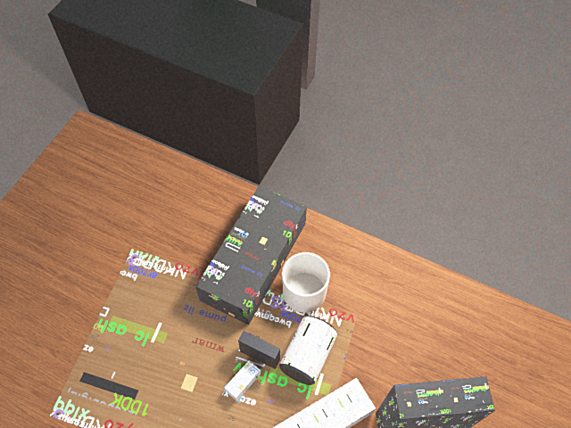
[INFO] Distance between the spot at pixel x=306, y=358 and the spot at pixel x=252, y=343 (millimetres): 104mm
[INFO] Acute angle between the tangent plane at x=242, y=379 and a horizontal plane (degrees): 0°
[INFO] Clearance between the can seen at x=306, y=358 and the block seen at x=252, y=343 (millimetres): 8mm
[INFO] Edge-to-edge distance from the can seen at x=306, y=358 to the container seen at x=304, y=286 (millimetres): 24mm
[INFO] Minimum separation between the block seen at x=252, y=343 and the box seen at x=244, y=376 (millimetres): 14mm
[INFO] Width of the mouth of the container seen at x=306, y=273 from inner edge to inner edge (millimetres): 86mm
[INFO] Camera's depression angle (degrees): 60°
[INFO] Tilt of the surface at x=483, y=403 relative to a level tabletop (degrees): 0°
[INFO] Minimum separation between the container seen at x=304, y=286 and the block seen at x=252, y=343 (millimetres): 103mm
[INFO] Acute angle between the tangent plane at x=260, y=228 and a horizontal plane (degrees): 0°
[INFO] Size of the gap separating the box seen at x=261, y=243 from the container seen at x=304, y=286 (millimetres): 22mm
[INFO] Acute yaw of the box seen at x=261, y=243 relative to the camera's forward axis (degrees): 26°
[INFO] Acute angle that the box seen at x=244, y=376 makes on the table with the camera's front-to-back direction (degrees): 40°
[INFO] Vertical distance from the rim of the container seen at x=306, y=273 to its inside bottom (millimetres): 88mm
